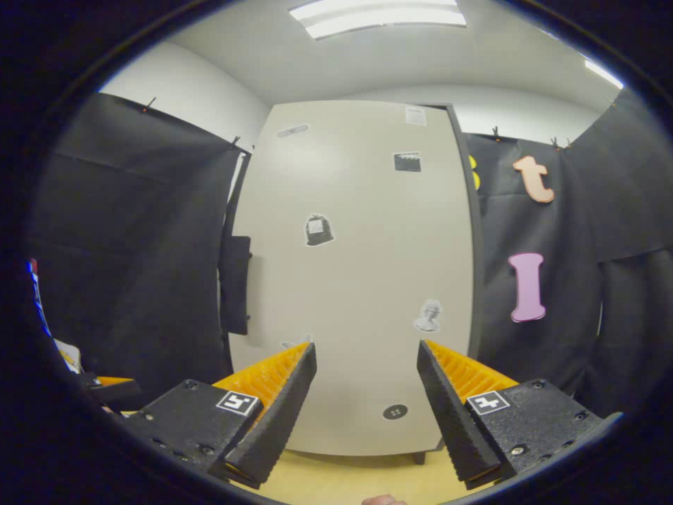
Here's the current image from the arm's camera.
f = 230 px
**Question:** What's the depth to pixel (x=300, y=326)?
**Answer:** around 0.314 metres

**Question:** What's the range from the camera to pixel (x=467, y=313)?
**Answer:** around 0.276 metres

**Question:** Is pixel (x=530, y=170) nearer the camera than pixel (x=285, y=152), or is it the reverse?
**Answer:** pixel (x=285, y=152)

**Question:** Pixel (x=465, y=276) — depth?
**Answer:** around 0.286 metres

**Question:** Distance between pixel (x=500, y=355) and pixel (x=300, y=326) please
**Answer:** around 0.740 metres

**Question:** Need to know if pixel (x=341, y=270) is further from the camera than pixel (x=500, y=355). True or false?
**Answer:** false

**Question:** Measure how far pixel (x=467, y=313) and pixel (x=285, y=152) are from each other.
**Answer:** around 0.433 metres

